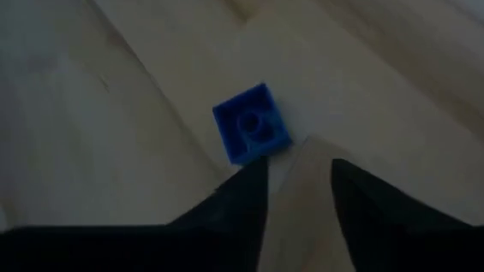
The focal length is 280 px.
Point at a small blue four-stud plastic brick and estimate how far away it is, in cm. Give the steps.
Location: (248, 118)
Edges: (222, 137), (278, 113)
Apparent size = √((278 − 222)² + (137 − 113)²) = 61 px
True size ≈ 3.2 cm
Distance from the camera = focal length × true size ÷ apparent size = 280 × 3.2 ÷ 61 = 14.7 cm
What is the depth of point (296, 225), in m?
0.145
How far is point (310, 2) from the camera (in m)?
0.180
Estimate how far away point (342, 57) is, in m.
0.165
